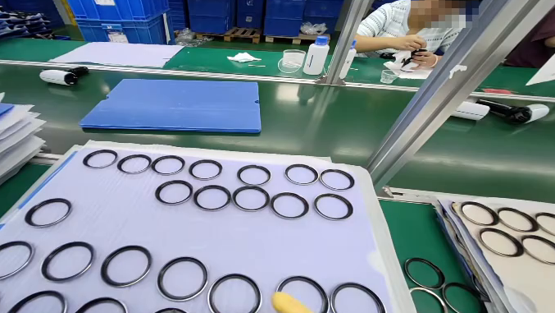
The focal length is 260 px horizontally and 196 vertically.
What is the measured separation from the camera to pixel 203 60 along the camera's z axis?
1138 mm

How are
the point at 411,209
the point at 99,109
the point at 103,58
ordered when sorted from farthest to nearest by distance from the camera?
the point at 103,58 > the point at 99,109 > the point at 411,209

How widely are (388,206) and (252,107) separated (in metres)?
0.492

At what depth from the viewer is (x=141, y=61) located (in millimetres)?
1068

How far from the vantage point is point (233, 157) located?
454 mm

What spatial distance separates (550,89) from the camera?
1.292 m

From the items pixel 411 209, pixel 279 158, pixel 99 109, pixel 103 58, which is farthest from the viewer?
pixel 103 58

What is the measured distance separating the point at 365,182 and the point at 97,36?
1.763 metres

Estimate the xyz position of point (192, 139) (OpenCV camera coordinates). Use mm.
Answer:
(-560, -155, 1644)

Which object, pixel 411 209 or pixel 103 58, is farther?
pixel 103 58

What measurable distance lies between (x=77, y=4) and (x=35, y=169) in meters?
1.340

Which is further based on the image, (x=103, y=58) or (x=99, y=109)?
(x=103, y=58)

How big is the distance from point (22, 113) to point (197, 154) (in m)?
0.389

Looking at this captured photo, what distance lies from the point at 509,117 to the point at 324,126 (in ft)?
1.965

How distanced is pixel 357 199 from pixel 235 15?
15.234ft

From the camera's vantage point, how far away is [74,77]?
0.850 m

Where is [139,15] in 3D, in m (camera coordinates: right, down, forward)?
(-0.734, -0.998, 1.245)

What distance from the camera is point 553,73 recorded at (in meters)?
0.263

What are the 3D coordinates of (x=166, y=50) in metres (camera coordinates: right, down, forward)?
(-0.547, -0.694, 1.187)

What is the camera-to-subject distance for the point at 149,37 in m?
1.350

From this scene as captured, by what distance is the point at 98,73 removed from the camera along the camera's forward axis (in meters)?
0.939

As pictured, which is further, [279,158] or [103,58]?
[103,58]

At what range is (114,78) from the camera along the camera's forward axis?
3.100 feet
